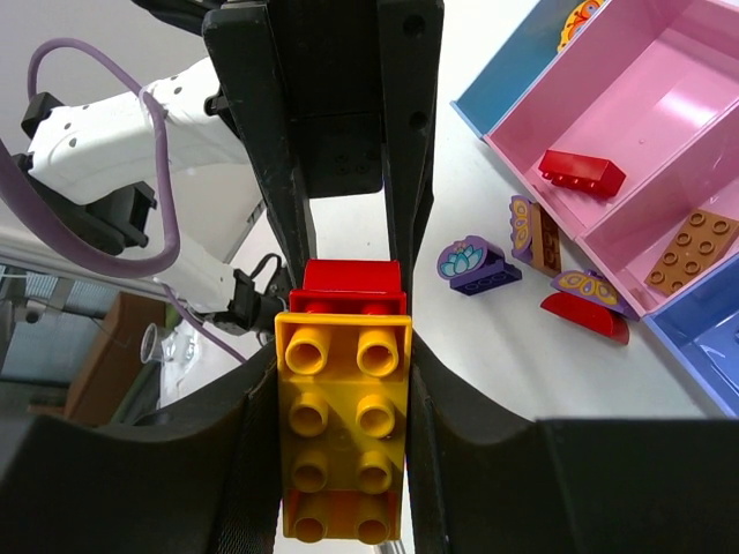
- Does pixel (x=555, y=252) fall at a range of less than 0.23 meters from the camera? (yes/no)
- No
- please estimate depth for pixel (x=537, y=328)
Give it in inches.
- 16 inches
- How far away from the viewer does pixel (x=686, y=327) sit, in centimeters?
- 29 centimeters
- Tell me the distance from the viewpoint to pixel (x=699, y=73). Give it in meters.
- 0.36 meters
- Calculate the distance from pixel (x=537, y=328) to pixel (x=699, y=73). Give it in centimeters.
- 24 centimeters
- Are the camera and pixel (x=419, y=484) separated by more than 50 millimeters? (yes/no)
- Yes
